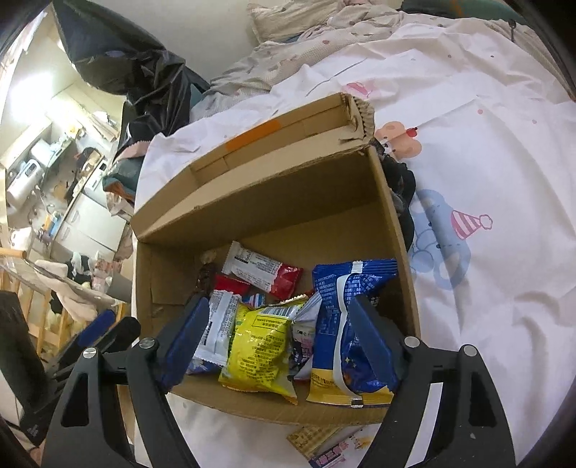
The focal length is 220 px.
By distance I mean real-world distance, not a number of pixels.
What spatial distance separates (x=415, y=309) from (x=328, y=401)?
0.10 m

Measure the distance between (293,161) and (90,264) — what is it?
8.034ft

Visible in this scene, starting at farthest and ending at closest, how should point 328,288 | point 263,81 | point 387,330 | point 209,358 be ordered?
point 263,81 > point 209,358 > point 328,288 > point 387,330

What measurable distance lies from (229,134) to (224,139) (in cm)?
2.4

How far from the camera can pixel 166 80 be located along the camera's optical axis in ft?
1.96

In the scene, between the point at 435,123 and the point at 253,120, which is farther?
the point at 253,120

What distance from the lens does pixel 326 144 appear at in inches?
6.92

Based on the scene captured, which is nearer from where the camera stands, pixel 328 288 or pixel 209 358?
pixel 328 288

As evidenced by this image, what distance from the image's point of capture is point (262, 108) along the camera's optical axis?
1.966 feet

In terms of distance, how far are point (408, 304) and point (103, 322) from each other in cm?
28.5

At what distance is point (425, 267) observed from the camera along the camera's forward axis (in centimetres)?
19.5

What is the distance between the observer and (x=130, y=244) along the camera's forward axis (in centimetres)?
203.2

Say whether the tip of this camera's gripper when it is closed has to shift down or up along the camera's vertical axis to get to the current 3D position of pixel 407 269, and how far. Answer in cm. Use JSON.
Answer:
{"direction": "up", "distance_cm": 2.0}

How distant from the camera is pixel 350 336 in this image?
0.402 feet

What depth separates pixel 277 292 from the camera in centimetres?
23.2

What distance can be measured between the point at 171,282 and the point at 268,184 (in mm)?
203

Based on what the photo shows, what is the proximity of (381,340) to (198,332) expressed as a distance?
8.2 cm

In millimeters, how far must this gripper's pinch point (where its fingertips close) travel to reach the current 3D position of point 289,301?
59

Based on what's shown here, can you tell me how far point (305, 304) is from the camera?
169 millimetres

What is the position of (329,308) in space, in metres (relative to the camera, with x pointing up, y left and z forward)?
(-0.050, -0.036, 0.152)

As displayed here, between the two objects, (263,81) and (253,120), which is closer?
(253,120)

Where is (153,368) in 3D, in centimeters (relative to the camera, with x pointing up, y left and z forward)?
(-4.6, 4.5, 6.0)

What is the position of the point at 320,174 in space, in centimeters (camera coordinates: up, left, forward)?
(4.9, -3.1, 16.2)

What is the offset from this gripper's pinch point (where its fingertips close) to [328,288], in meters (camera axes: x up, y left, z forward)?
(0.001, -0.035, 0.027)

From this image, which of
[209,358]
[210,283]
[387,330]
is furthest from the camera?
[210,283]

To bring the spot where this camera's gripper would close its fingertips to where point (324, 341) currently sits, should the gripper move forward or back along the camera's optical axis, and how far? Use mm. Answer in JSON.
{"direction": "forward", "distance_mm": 20}

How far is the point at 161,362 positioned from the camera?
0.06m
